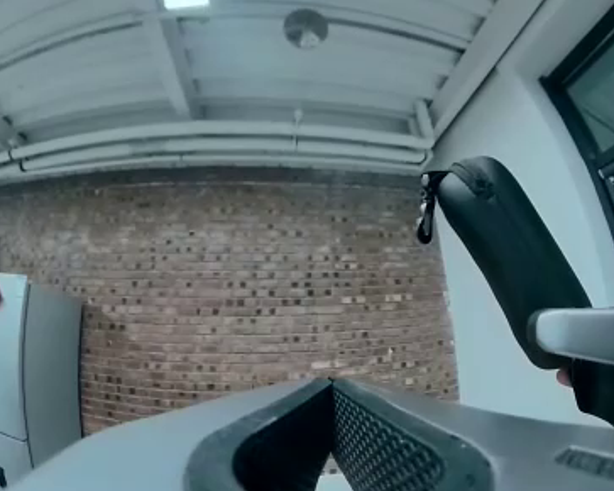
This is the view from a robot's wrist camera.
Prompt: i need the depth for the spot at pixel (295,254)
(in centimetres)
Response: around 172.4 cm

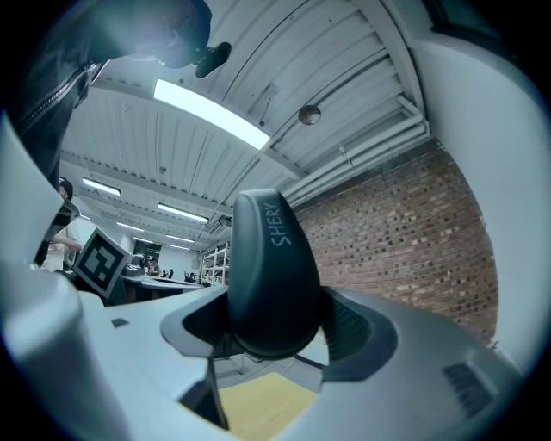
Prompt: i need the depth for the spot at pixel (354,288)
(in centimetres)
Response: around 125.1 cm

